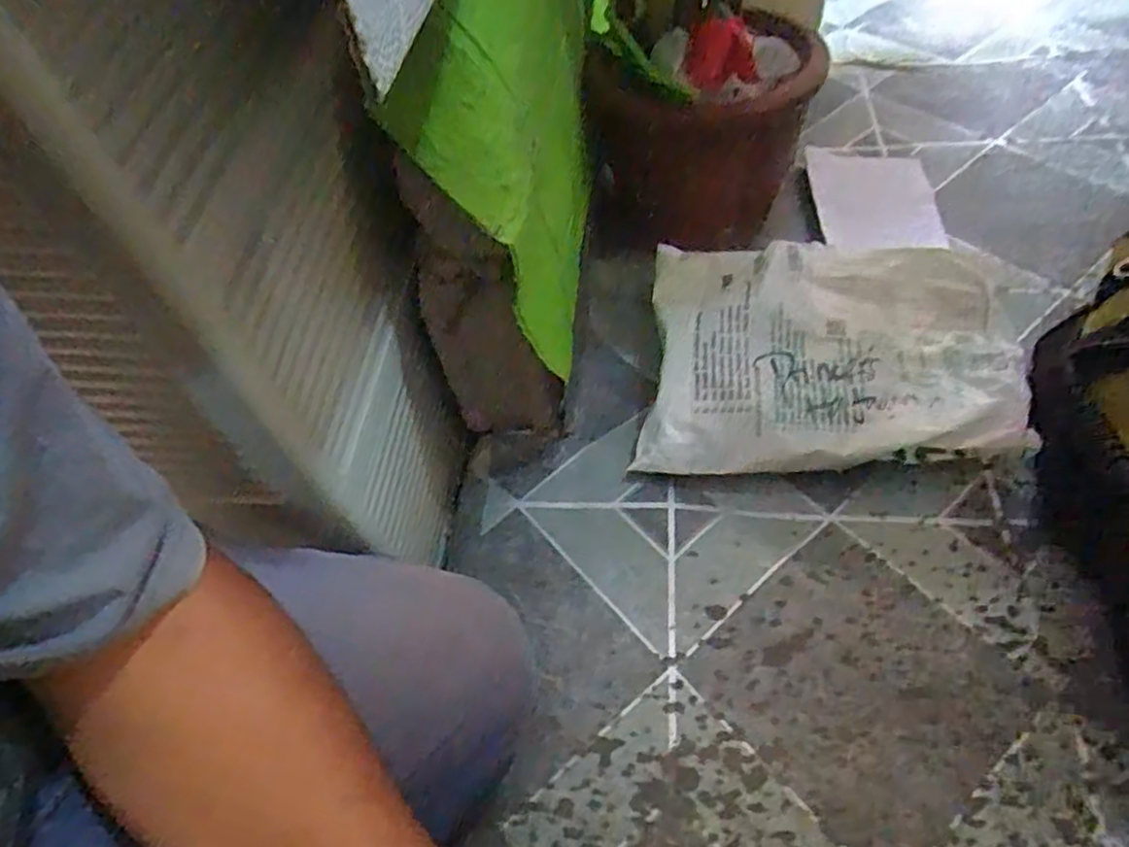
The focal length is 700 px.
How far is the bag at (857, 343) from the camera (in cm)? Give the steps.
Endpoints: (635, 450), (1035, 437)
Physical size ≈ 36.1 cm
Size in the image = √((1035 - 635)² + (450 - 437)²) = 400 px
Depth = focal length × physical size / size in the image = 700 × 36.1 / 400 = 63.2 cm
